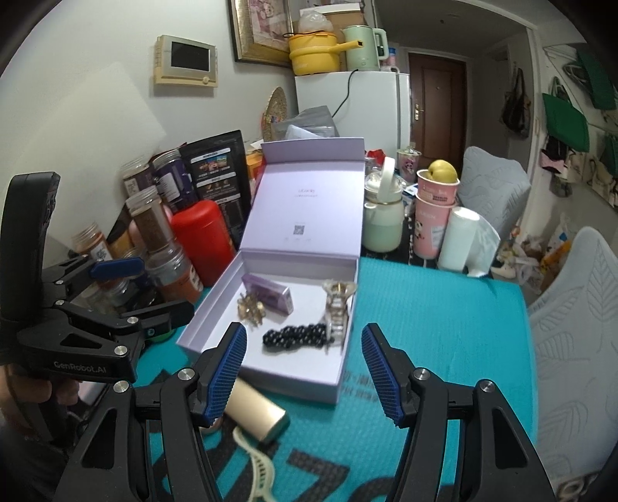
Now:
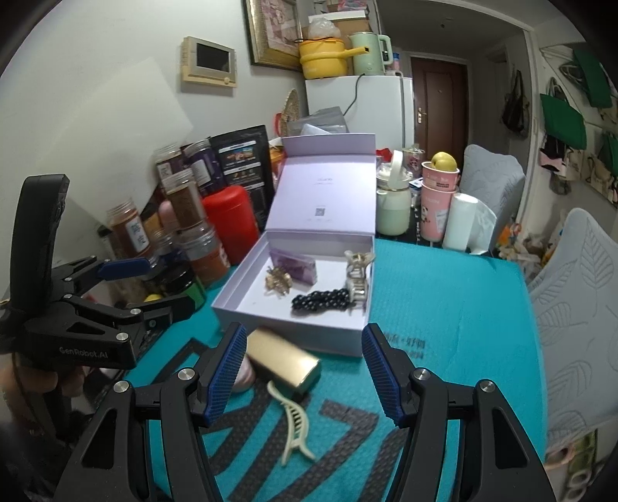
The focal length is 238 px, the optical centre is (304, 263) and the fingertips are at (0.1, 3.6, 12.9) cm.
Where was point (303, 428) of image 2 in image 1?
[268, 478]
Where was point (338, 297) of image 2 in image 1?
[314, 334]
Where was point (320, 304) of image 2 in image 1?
[293, 341]
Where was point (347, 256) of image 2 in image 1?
[326, 287]
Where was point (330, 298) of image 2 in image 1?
[304, 335]
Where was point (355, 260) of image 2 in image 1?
[334, 292]
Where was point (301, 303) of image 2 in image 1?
[272, 340]
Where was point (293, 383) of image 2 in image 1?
[259, 432]
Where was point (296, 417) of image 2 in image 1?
[261, 467]
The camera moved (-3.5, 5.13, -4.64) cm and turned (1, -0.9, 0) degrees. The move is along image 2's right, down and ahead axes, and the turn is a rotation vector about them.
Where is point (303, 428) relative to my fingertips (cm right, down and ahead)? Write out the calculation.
Match in image 1: (268, 478)
Lens distortion: too large to triangulate
Depth ~ 21.3 cm
Right of the camera ~ -0.1 cm
Down from the camera ~ 17.8 cm
Offset = (right, down, depth) - fingertips = (-0.1, 17.8, 21.3) - (0.1, 3.6, 12.9) = (-0.2, 14.2, 8.4) cm
If I closed now, would that point be between the fingertips? no
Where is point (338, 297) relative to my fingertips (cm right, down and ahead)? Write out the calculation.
Match in image 1: (314, 334)
Lens distortion: small
Without the rotation = (314, 334) rotated by (-1, 0.9, 0) degrees = (318, 339)
Shift in y = 339 - 297 = 42 px
Pixels from centre = 339 - 263 = 76 px
Depth = (focal length * move down - pixels from centre * move ahead) / shift = (238 * 5.13 - 76 * (-4.64)) / 42 = (1220.94 - (-352.64)) / 42 = 1573.58 / 42 = 37.5 cm
Right of the camera ~ 5.5 cm
Down from the camera ~ 5.3 cm
Offset = (right, down, depth) - fingertips = (5.5, 5.3, 37.5) - (0.1, 3.6, 12.9) = (5.4, 1.7, 24.6) cm
If I closed now, would that point be between the fingertips? no
